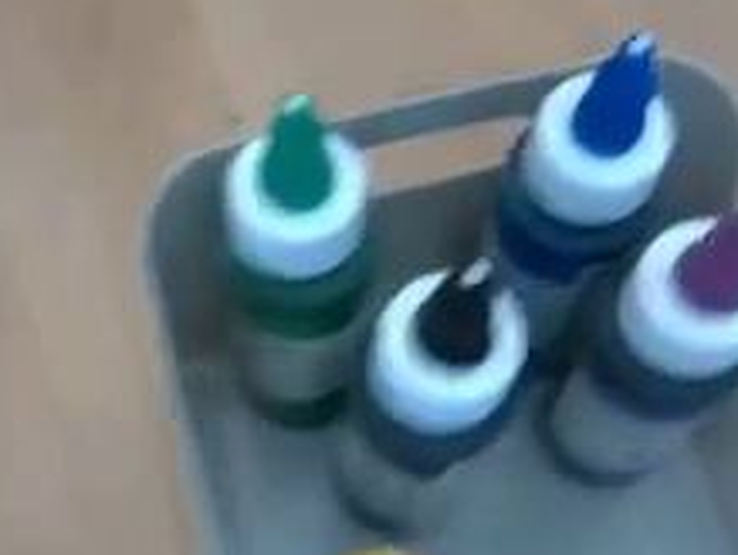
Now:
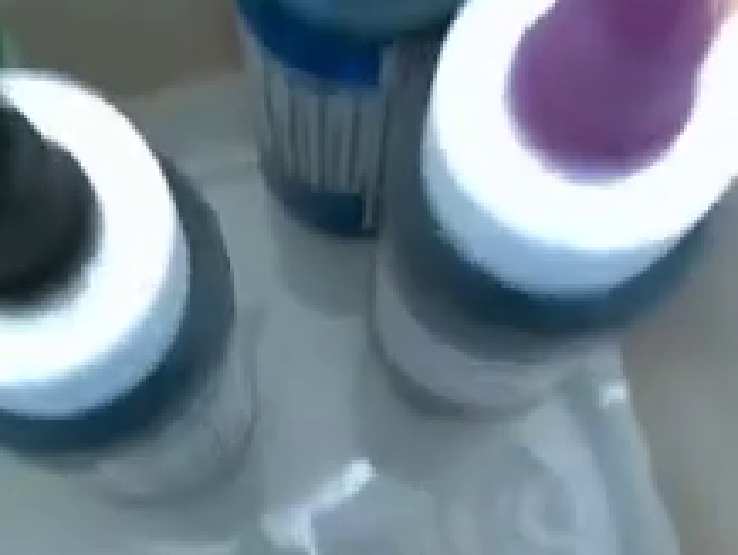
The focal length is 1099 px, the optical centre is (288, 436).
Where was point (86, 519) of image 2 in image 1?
out of view
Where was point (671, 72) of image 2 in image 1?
out of view
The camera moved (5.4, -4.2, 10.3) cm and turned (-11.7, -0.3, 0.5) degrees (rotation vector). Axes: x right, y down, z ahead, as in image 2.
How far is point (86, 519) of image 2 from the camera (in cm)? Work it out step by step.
Same point in image 1: out of view, so can't triangulate
Estimated depth ≈ 18.6 cm
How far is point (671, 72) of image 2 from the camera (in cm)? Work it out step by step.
Same point in image 1: out of view, so can't triangulate
Estimated depth ≈ 8.0 cm
